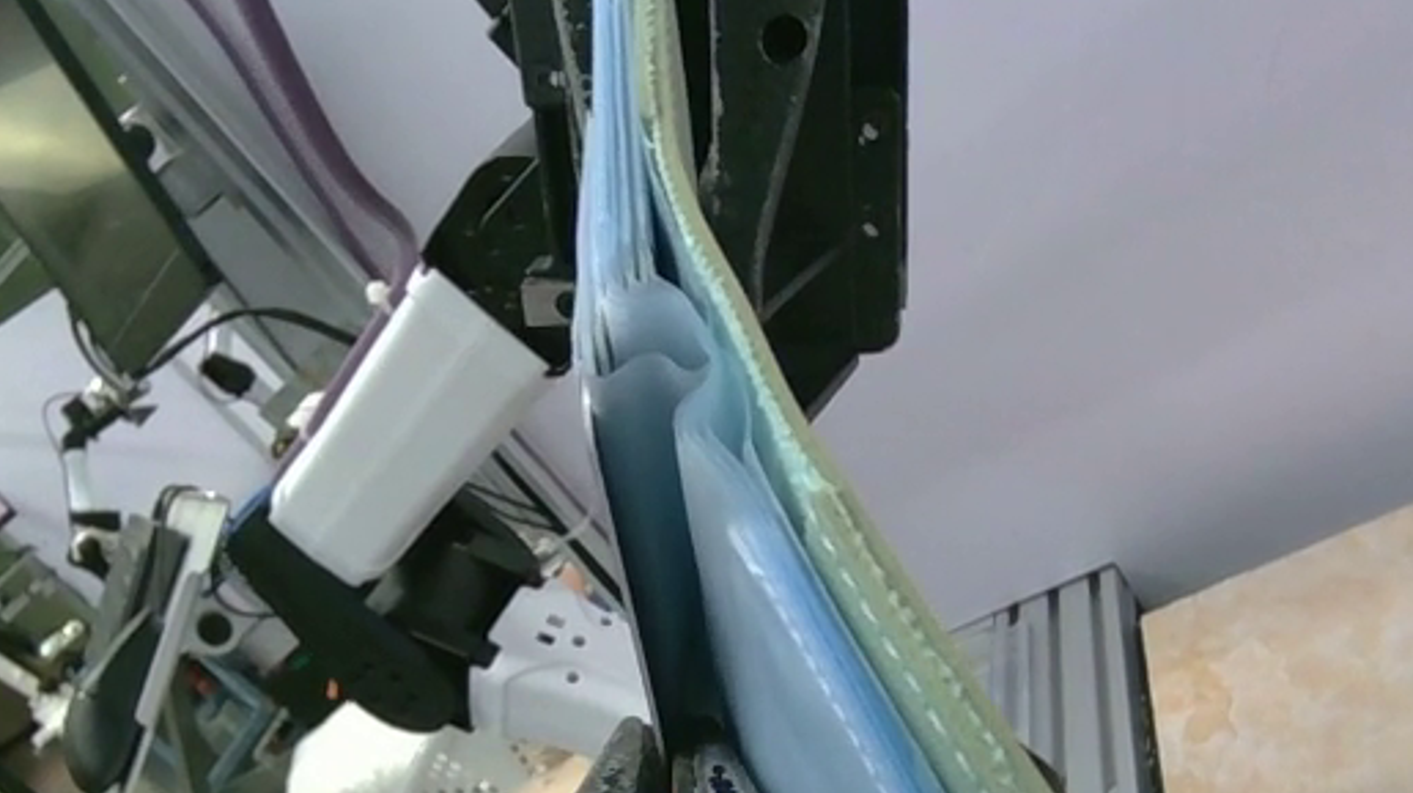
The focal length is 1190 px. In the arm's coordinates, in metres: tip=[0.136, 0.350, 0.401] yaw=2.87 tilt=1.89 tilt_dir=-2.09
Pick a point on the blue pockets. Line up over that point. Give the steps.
Blue pockets: at (791, 624)
Going straight down, the gripper lands: below the image
Gap right in the image ≈ 0.028 m
Gap up in the image ≈ -0.026 m (measured in the arm's xy plane; from this camera angle, the point appears above the landing spot)
Image right, in the arm's axes = (cos(yaw), sin(yaw)) = (cos(2.87), sin(2.87)) = (-0.963, 0.268)
Image up, in the arm's axes = (-sin(yaw), cos(yaw)) = (-0.268, -0.963)
Move = gap right · image right + gap up · image up = 0.028 · (-0.963, 0.268) + (-0.026) · (-0.268, -0.963) = (-0.020, 0.033) m
Target = tip + move = (0.136, 0.350) + (-0.020, 0.033) = (0.116, 0.383) m
Distance to move = √((-0.020)² + 0.033²) = 0.039 m
Lined up before moving (within 0.02 m)? 0.039 ≥ 0.02, so no
